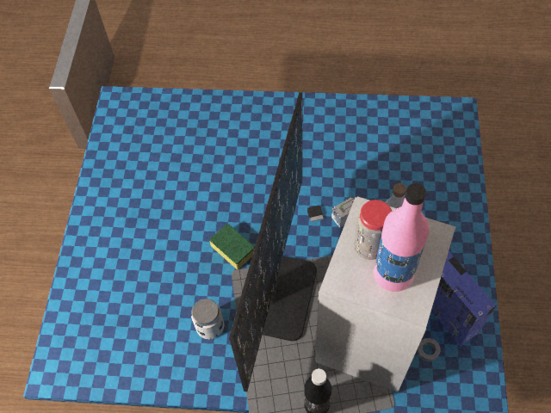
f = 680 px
### Tell me which of the bottle located at (x=317, y=392) and the plug located at (x=315, y=213) sits nearer to the lens.
The bottle.

### Depth estimate for the jar located at (x=370, y=228), please.
4.0 feet.

### Given point (x=383, y=54) and point (x=436, y=230), return the one farther from the camera.
Point (x=383, y=54).

### How far back from the lens is point (x=355, y=227)?
4.5 feet.

### how far between the jar located at (x=370, y=228) and the plug located at (x=315, y=213)
2.1 feet.

